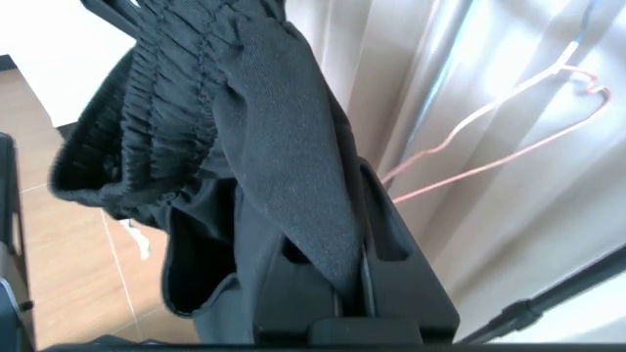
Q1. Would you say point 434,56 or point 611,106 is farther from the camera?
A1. point 434,56

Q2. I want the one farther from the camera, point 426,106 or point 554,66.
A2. point 426,106

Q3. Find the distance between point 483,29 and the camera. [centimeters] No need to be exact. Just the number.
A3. 52

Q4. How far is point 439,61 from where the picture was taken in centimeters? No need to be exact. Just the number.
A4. 61

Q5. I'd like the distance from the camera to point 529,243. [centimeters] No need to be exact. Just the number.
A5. 66

